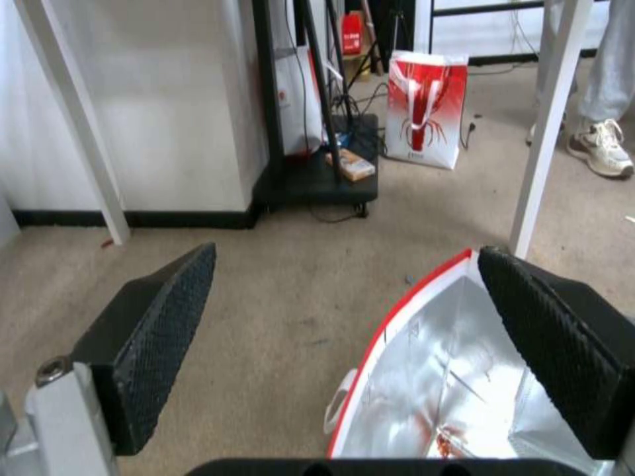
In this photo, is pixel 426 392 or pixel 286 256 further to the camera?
pixel 286 256

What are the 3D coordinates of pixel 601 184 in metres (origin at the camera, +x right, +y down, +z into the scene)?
(0.963, -0.145, 1.063)

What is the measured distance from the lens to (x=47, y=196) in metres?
1.122

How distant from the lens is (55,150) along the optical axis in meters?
1.040

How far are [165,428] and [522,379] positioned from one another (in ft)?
1.885

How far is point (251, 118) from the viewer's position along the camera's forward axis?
103.7cm

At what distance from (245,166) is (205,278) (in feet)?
3.087

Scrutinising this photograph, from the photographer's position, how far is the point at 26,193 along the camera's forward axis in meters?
1.130

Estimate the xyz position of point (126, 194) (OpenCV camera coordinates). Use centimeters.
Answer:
(-63.3, -12.0, 106.8)

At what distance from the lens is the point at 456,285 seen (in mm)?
374

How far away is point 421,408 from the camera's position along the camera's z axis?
432mm

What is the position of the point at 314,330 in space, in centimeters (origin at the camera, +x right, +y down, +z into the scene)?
(-0.4, 15.1, 72.5)

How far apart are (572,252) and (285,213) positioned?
2.695 feet

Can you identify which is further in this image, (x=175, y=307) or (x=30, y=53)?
(x=30, y=53)

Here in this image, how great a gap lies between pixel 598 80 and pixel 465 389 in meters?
1.194

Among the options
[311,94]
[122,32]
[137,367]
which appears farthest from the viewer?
[311,94]

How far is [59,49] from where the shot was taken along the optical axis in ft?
2.713

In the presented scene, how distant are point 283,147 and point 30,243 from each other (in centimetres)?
89.9

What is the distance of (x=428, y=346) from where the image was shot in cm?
38.8

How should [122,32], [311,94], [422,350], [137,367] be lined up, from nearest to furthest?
[137,367] → [422,350] → [122,32] → [311,94]

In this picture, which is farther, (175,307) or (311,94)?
(311,94)

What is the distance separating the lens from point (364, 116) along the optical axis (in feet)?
4.903

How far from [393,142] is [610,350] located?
1309mm
